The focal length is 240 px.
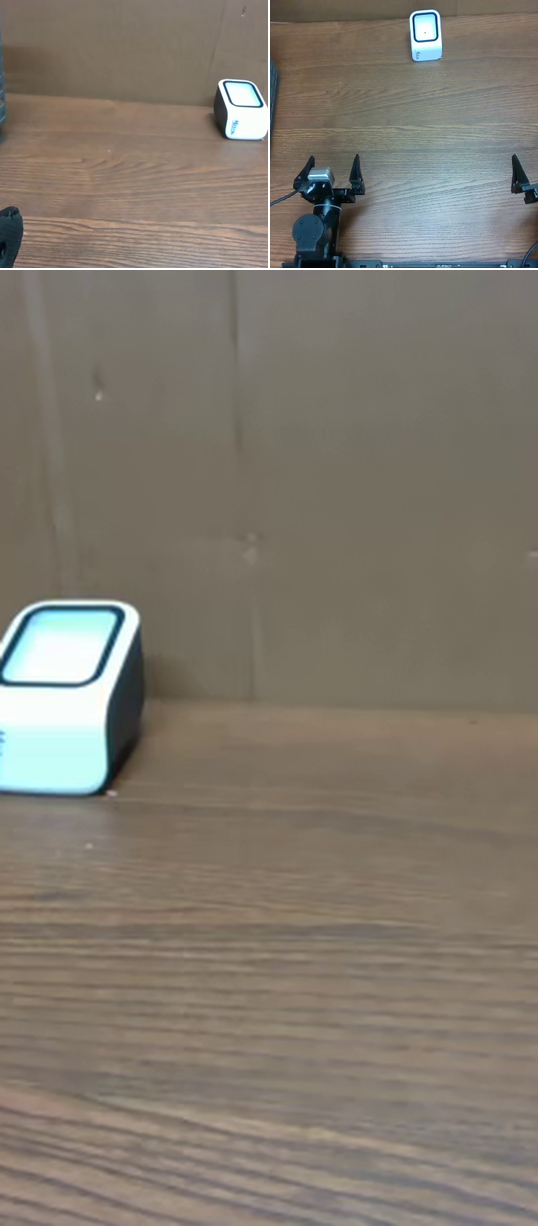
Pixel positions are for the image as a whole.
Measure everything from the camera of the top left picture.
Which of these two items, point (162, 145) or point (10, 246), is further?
point (162, 145)

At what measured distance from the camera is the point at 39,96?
0.613 m

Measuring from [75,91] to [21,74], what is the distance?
138 millimetres

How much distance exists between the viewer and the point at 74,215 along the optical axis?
0.302 meters

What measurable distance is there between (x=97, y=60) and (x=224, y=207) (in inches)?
17.16

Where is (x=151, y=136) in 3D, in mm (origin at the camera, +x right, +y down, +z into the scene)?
(35, 5, 475)

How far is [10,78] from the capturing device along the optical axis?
620 millimetres

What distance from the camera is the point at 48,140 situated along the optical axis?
445 millimetres

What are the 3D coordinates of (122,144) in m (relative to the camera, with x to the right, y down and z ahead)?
(-0.020, 0.018, 0.446)

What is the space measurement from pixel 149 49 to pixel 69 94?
235mm

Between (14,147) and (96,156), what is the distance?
0.460 ft

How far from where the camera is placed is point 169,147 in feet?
1.456

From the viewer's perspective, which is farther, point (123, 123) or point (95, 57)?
point (95, 57)

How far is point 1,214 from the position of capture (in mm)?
87

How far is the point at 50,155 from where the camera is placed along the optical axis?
406 millimetres

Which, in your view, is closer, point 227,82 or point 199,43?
point 227,82

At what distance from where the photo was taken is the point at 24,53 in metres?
0.589
